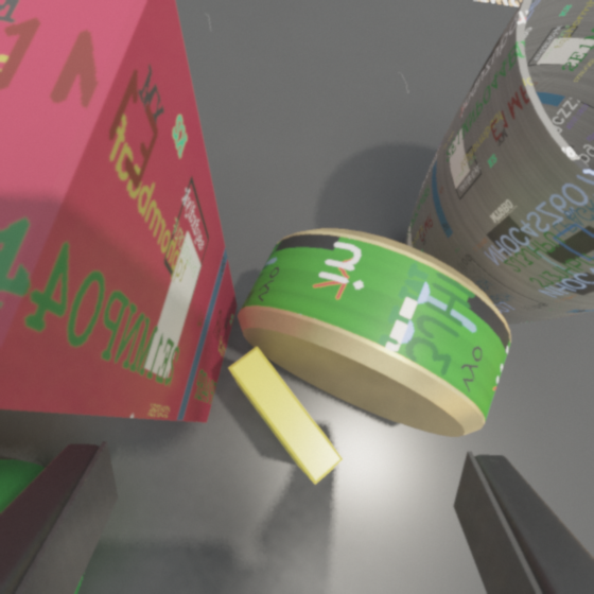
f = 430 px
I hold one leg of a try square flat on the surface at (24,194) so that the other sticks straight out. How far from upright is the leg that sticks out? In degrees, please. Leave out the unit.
0

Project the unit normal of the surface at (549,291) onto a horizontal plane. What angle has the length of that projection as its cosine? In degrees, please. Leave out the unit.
3

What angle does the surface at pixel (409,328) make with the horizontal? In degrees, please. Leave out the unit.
6

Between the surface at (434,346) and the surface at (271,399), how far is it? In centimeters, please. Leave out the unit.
4.8

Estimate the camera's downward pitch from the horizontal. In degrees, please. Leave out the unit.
73

